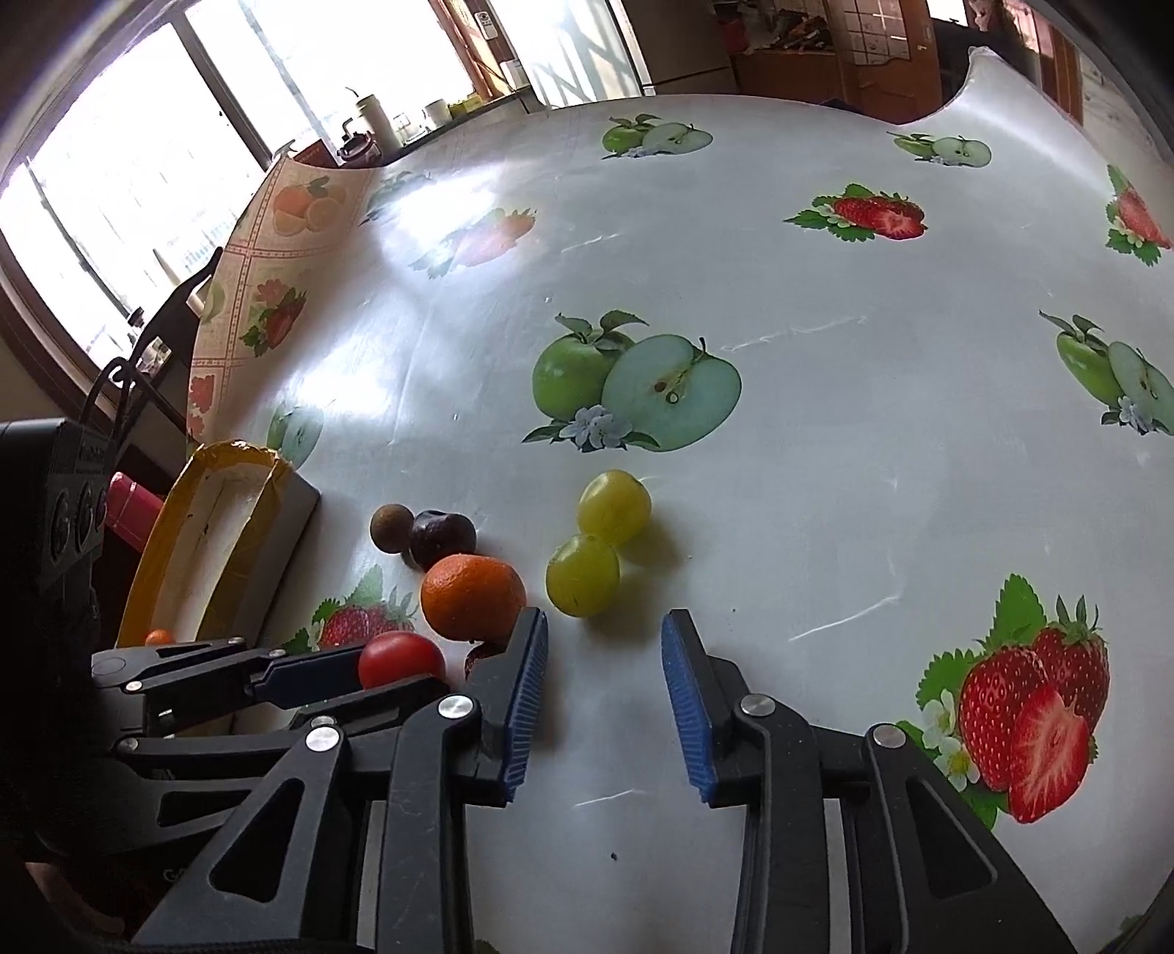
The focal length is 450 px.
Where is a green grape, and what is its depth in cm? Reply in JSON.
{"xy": [585, 568], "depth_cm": 13.5}
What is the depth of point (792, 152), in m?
0.239
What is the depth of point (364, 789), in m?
0.062
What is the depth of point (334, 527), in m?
0.220
